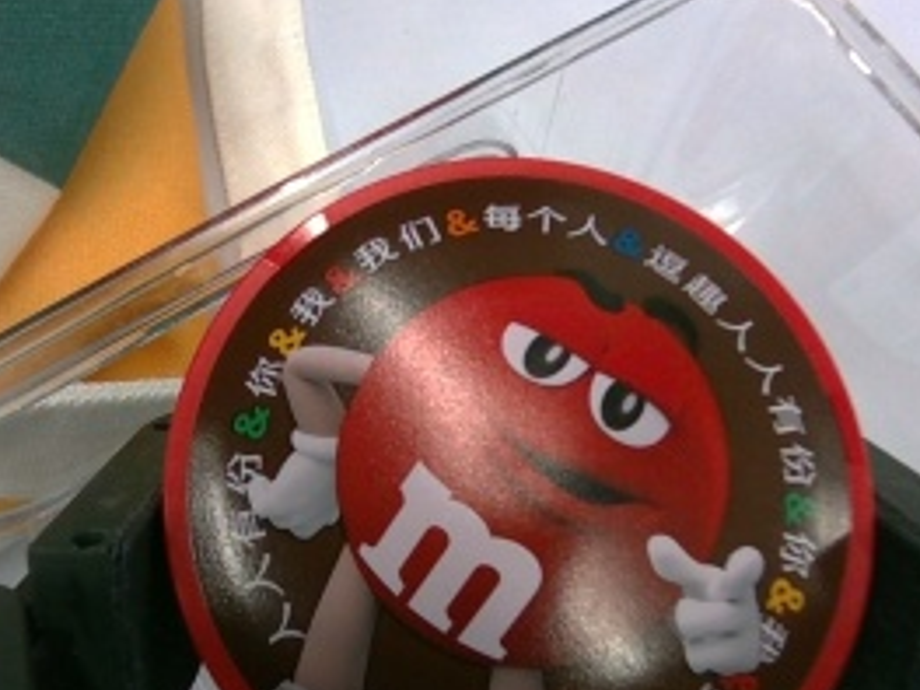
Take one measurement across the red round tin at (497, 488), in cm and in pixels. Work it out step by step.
Actual span ~ 5.5 cm
Endpoints: (169, 488), (869, 488)
Span in pixels = 869 - 169 = 700 px
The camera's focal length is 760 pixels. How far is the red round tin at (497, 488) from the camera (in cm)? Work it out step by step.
Depth = focal length * actual span / span in pixels = 760 * 5.5 / 700 = 6.0 cm
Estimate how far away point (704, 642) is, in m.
0.06
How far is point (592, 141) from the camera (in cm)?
16.7
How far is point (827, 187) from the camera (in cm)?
16.4
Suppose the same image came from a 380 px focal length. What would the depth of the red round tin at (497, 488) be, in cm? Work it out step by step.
Depth = focal length * actual span / span in pixels = 380 * 5.5 / 700 = 3.0 cm
